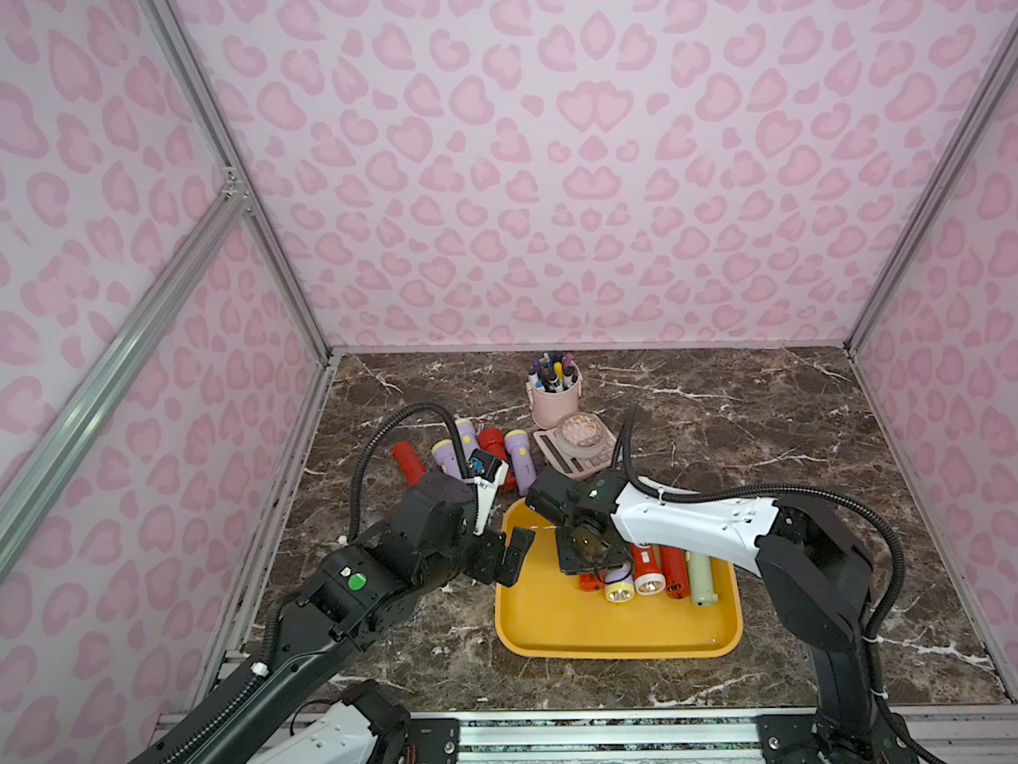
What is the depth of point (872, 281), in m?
1.143
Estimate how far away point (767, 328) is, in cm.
124.1
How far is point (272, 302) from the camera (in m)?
1.090
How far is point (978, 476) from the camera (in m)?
0.928
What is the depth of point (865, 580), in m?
0.523
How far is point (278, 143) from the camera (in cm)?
92.1
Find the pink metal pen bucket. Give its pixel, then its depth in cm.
(551, 411), 107.4 cm
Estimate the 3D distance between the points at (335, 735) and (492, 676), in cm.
26.0
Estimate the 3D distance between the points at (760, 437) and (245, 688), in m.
0.916
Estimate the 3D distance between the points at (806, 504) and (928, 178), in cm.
77.9
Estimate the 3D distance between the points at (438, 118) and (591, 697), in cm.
91.5
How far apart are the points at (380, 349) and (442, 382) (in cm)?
19.3
